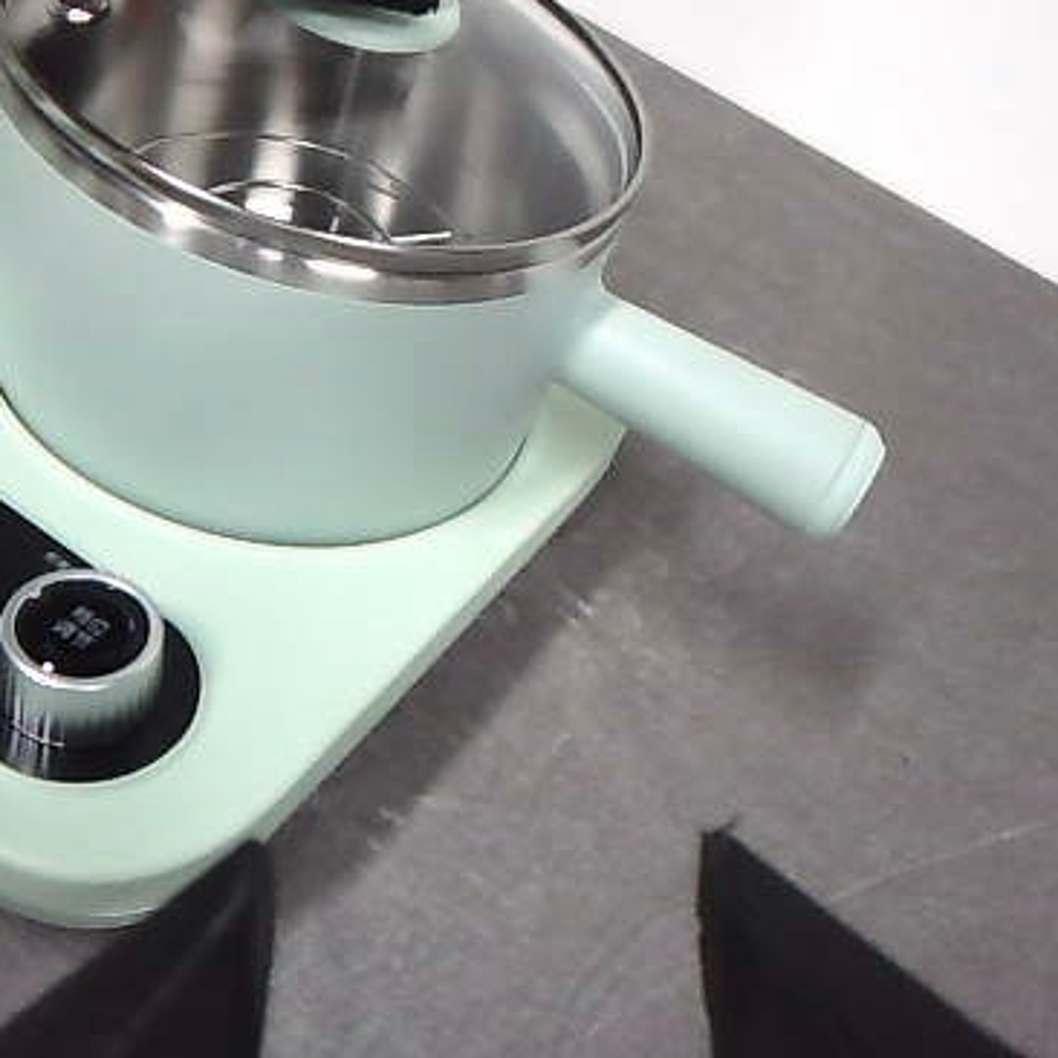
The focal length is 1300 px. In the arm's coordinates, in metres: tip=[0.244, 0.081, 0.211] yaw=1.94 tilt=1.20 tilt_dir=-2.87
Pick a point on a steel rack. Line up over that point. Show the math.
Steel rack: pixel (290, 183)
Going straight down, the gripper lands: below the picture
Offset right in the picture ≈ -0.039 m
Offset up in the picture ≈ 0.271 m
Picture right, in the arm's axes = (cos(yaw), sin(yaw)) = (cos(1.94), sin(1.94)) = (-0.361, 0.933)
Picture up, in the arm's axes = (-sin(yaw), cos(yaw)) = (-0.933, -0.361)
Move = offset right × picture right + offset up × picture up = -0.039 × (-0.361, 0.933) + 0.271 × (-0.933, -0.361) = (-0.239, -0.134) m
New position = tip + move = (0.244, 0.081) + (-0.239, -0.134) = (0.005, -0.053) m
Distance to move = √((-0.239)² + (-0.134)²) = 0.274 m
Already lined up (within 0.02 m)? 0.274 ≥ 0.02, so no
